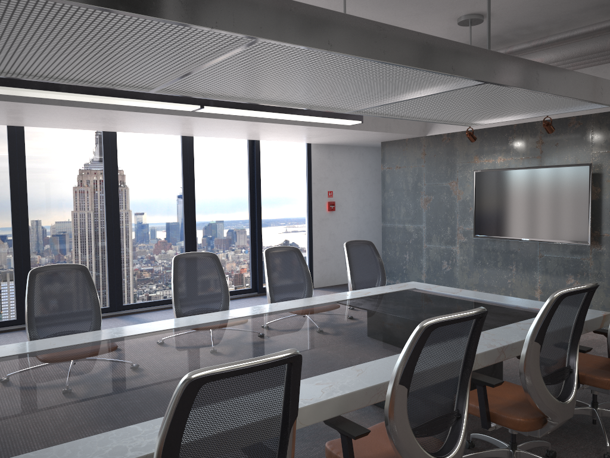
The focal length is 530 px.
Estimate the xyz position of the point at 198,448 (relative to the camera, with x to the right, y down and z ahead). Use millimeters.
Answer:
(-323, 663, 1596)

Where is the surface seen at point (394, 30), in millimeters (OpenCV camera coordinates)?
(462, -1024, 2724)

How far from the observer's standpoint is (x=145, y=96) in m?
4.56

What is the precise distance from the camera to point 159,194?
7.77 metres

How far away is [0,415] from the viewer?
2154 mm

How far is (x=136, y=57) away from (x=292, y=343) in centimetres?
179

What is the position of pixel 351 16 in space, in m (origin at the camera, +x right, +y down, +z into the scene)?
(0.22, -1.02, 2.55)

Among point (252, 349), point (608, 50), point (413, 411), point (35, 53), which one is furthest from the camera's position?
point (608, 50)

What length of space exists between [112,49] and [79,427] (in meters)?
1.66

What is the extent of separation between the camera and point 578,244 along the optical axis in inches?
248

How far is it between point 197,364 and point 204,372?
1425mm

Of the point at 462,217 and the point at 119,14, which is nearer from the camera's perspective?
the point at 119,14

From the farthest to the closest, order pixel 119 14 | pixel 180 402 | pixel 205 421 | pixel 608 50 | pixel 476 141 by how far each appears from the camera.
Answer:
pixel 476 141 > pixel 608 50 > pixel 119 14 > pixel 205 421 > pixel 180 402

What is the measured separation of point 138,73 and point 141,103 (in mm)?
1754

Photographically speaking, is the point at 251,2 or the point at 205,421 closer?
the point at 205,421

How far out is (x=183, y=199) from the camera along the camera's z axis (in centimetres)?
799

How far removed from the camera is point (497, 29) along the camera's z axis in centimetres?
559

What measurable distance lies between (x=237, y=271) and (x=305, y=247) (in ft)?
4.48

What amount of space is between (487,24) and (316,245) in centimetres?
644

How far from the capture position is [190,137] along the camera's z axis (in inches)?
315

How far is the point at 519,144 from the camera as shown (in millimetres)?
6983

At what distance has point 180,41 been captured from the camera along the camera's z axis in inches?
92.6

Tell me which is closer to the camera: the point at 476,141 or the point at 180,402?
the point at 180,402
